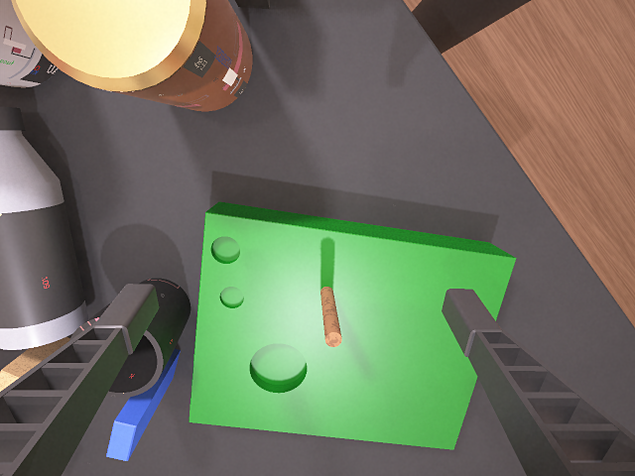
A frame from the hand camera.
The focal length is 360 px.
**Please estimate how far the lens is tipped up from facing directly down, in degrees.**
16 deg

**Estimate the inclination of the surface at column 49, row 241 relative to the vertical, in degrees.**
22 deg

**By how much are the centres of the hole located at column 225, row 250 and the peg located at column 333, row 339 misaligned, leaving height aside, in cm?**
7.2 cm

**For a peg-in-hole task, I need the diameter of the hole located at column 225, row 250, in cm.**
1.9 cm

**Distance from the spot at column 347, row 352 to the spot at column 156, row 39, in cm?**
21.4 cm

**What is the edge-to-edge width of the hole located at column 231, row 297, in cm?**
1.6 cm

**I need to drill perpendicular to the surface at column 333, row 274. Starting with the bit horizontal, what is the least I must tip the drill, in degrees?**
90 deg

